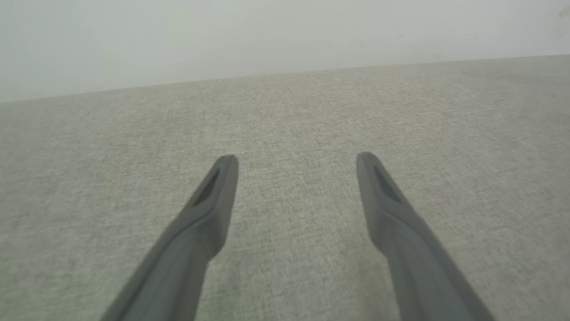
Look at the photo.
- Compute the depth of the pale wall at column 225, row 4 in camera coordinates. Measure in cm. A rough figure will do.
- ~42 centimetres
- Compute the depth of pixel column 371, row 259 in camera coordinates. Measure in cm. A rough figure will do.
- ~13 centimetres
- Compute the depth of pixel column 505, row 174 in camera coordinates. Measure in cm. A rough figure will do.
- ~16 centimetres
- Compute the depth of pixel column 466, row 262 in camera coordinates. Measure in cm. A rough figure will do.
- ~12 centimetres
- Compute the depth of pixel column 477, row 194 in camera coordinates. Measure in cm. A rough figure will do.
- ~15 centimetres
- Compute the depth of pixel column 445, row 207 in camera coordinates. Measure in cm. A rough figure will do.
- ~15 centimetres
